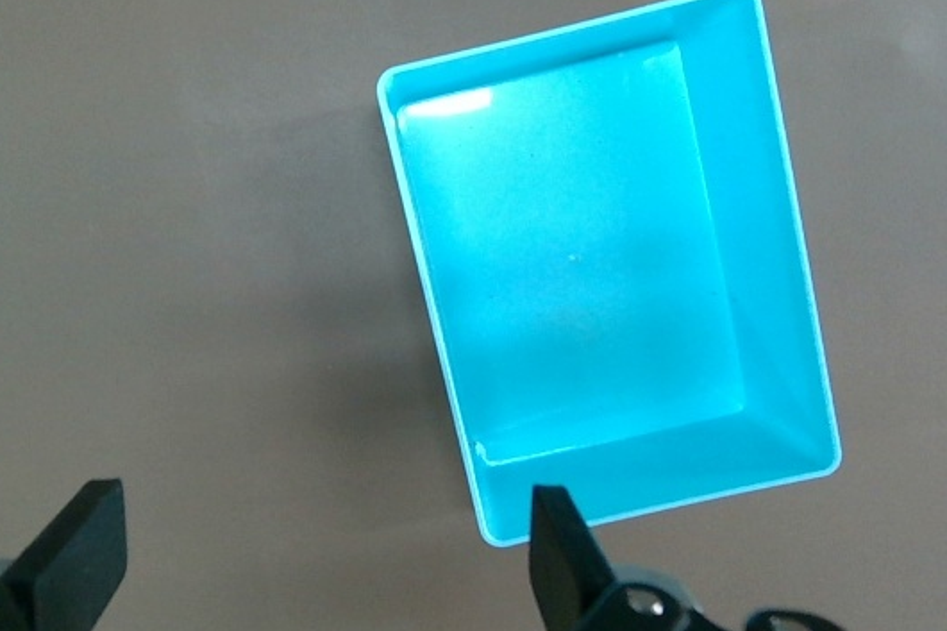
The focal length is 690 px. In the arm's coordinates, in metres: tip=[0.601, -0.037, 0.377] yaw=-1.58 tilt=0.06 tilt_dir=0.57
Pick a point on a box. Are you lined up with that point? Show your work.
Box: pixel (590, 267)
Going straight down, the gripper lands at: (377, 295)
Gap right in the image ~ 0.165 m
Gap up in the image ~ 0.022 m
Image right, in the arm's axes = (cos(yaw), sin(yaw)) = (cos(-1.58), sin(-1.58)) = (-0.009, -1.000)
Image up, in the arm's axes = (-sin(yaw), cos(yaw)) = (1.000, -0.009)
Move = gap right * image right + gap up * image up = 0.165 * (-0.009, -1.000) + 0.022 * (1.000, -0.009) = (0.021, -0.165) m
Target = tip + move = (0.601, -0.037) + (0.021, -0.165) = (0.622, -0.202) m
Distance to move = sqrt(0.021**2 + (-0.165)**2) = 0.166 m
Lined up (within 0.02 m)? 0.166 >= 0.02, so no
